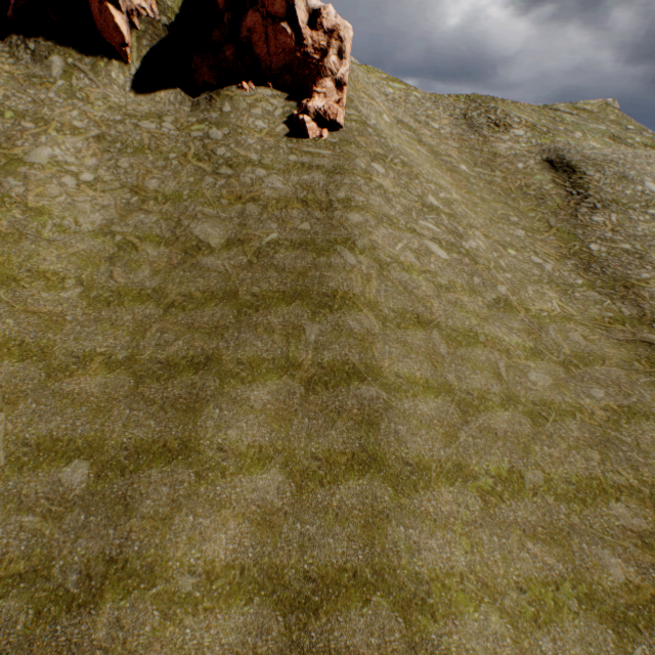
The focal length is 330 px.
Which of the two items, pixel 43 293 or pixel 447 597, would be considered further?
pixel 43 293

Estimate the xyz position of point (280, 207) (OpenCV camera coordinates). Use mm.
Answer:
(-2408, -6219, 16938)

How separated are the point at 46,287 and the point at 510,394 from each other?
1931 cm

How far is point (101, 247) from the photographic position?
48.5ft

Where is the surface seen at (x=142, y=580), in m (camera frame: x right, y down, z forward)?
(-4.68, 6.42, 8.30)

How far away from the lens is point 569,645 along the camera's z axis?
28.6ft

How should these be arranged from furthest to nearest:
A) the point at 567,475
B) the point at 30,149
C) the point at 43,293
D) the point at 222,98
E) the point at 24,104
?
the point at 222,98 → the point at 24,104 → the point at 30,149 → the point at 43,293 → the point at 567,475

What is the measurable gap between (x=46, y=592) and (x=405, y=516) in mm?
9514

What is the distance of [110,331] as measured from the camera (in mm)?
12742

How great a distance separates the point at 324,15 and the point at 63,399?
2745 centimetres

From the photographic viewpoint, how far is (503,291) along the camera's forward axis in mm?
18188

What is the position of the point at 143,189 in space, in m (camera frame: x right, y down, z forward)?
(-9.56, -7.17, 17.05)

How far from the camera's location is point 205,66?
72.4 feet

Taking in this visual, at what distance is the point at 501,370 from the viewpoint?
14297 mm

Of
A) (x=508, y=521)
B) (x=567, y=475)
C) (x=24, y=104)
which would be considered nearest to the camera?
(x=508, y=521)

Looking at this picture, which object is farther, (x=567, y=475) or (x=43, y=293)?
(x=43, y=293)

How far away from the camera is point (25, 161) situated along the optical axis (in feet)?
51.8

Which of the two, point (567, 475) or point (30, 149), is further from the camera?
point (30, 149)

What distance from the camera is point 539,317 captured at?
57.7 feet

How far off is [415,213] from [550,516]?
15491 millimetres

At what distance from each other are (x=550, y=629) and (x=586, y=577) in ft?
6.76

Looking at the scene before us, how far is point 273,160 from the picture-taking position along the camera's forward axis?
19.1 metres

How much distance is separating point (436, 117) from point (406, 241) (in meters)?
27.6
